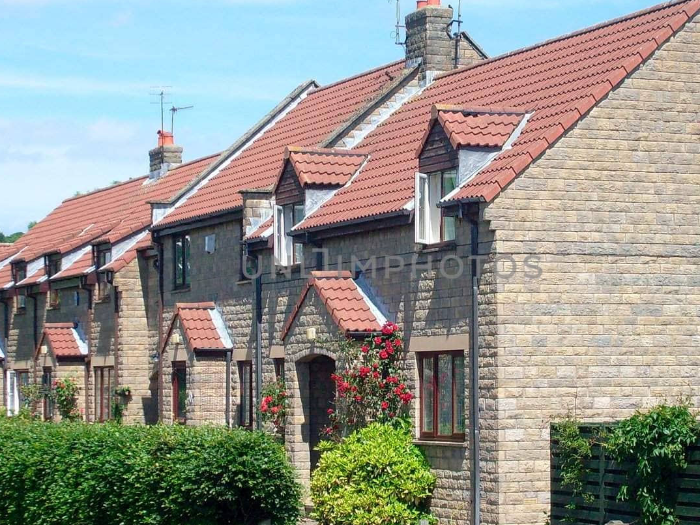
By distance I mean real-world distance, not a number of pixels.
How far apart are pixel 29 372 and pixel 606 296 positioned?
95.2 feet

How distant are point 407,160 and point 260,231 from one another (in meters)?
5.24

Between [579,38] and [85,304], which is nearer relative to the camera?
[579,38]

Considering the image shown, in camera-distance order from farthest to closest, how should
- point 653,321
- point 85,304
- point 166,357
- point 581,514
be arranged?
point 85,304, point 166,357, point 653,321, point 581,514

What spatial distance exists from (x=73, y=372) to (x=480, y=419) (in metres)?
22.6

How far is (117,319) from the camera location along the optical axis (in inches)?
1527

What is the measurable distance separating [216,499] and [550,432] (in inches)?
240

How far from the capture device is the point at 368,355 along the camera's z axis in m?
24.3

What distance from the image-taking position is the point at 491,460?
21556 mm

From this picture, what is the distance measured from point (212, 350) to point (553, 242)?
1165 centimetres

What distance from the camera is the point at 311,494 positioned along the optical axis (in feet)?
78.9

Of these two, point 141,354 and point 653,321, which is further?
point 141,354

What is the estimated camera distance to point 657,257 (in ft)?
74.2

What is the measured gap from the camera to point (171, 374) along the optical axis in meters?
33.8

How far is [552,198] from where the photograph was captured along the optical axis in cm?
2209

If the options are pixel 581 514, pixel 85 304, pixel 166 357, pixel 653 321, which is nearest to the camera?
pixel 581 514

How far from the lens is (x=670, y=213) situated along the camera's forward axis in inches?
895

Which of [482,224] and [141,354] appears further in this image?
[141,354]

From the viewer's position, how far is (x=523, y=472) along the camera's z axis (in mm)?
21511

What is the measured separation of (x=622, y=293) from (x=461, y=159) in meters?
3.34

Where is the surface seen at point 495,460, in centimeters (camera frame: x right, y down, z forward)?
(220, 298, 2144)

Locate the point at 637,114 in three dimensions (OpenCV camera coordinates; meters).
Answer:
(4.58, -2.36, 22.62)

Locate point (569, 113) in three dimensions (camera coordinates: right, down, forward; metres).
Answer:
(3.45, -2.34, 22.27)
